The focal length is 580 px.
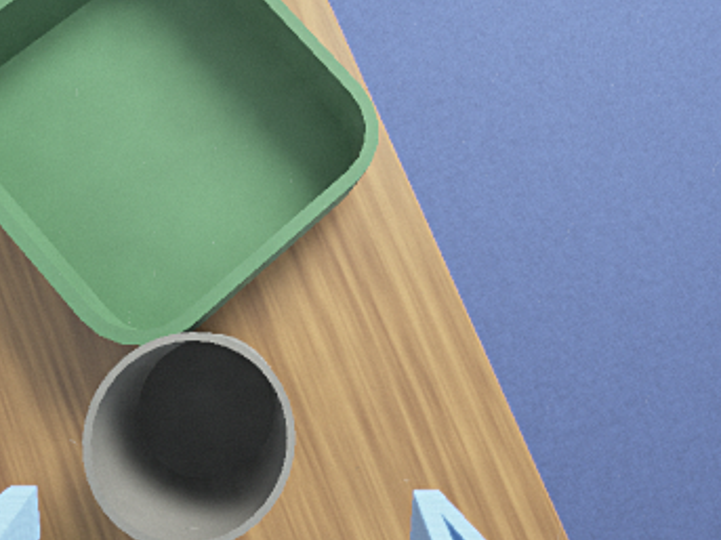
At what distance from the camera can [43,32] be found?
309mm

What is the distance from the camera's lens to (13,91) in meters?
0.30

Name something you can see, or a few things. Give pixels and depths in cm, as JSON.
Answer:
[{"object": "tray", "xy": [146, 120], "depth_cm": 31.8}, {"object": "mug", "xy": [190, 448], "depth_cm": 30.3}]

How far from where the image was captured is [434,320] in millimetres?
341

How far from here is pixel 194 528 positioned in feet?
0.74

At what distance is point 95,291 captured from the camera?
0.992 ft

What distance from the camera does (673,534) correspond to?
1.36 meters

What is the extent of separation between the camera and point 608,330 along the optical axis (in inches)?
54.60
